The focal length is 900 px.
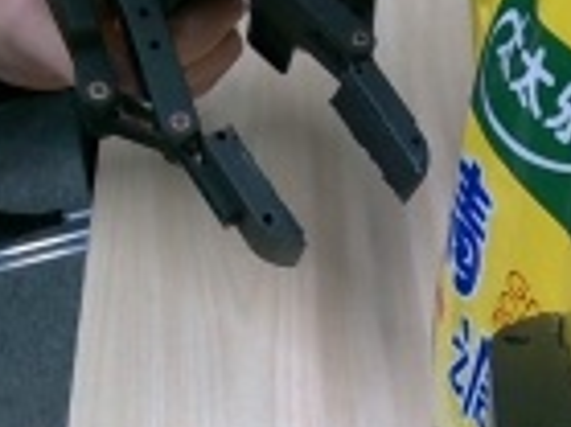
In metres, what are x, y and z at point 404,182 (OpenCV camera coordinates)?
(0.037, -0.009, 0.276)

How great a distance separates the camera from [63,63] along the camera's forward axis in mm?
342

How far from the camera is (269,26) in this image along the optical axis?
31.1 centimetres

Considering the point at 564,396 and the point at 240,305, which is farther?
the point at 240,305

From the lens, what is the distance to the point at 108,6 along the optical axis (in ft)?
0.945

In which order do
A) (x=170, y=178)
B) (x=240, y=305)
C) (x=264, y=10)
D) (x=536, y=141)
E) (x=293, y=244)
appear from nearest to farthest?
(x=536, y=141) < (x=293, y=244) < (x=264, y=10) < (x=240, y=305) < (x=170, y=178)

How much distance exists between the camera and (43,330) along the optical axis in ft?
4.208

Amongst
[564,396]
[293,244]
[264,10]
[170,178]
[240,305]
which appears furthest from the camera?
[170,178]

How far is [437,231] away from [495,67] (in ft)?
0.704

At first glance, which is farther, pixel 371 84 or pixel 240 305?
pixel 240 305

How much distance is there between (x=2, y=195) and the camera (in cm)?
148.7

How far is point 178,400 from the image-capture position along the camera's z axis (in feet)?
1.077

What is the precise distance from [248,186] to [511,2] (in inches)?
5.64

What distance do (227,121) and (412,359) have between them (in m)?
0.163

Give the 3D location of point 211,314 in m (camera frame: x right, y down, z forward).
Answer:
(-0.027, 0.039, 0.349)

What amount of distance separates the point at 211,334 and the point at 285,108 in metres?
0.119

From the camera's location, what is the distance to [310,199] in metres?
0.371

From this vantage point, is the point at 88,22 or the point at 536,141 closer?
the point at 536,141

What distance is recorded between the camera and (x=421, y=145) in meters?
0.272

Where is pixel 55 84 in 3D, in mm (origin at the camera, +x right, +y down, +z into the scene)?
(-82, -46, 361)

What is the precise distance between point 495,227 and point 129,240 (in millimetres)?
279

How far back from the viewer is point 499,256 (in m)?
0.128

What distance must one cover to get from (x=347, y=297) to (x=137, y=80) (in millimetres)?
106
